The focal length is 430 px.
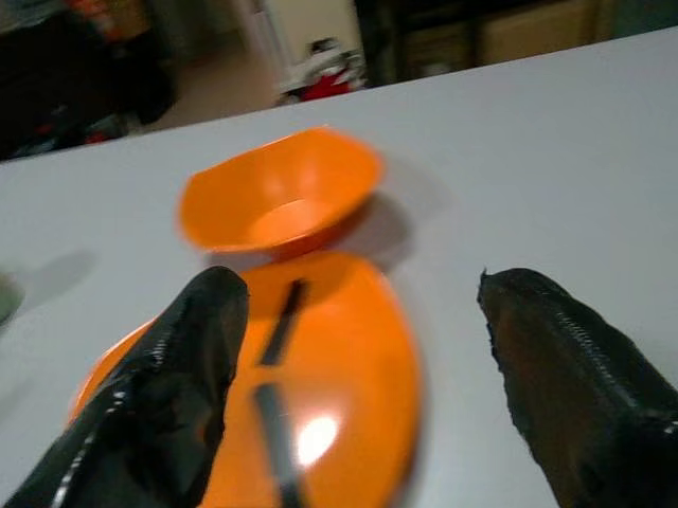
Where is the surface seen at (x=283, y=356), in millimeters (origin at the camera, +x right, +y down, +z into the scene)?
(-37, 69, 286)

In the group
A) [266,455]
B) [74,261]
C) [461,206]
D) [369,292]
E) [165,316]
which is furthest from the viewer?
[74,261]

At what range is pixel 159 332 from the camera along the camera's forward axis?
0.230ft

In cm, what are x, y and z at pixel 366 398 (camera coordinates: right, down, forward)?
(1.5, 8.3, 24.3)

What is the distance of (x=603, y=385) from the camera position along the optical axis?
6.1 centimetres

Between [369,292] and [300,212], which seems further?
[300,212]

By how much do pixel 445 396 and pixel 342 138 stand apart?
25.8cm

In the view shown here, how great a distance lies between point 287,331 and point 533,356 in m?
0.235

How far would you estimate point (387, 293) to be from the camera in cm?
30.1

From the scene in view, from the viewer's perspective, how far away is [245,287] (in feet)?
0.334

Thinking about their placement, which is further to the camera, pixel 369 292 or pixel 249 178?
pixel 249 178

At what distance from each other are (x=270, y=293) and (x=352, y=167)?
0.469 feet

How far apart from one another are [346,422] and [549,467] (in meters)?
0.174

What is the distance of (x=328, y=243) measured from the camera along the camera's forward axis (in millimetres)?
367

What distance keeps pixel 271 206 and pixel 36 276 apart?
26.8 centimetres

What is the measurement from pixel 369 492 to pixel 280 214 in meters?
0.279

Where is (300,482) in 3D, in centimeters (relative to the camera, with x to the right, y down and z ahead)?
(-2.0, 11.9, 22.1)

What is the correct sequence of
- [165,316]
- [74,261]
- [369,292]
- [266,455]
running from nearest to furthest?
[165,316] → [266,455] → [369,292] → [74,261]

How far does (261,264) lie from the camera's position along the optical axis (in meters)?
0.371

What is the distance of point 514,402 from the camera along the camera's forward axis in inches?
3.52

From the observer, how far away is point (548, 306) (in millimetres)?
76

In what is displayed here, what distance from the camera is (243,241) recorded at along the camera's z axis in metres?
0.408

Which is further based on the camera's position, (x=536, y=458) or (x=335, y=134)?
(x=335, y=134)
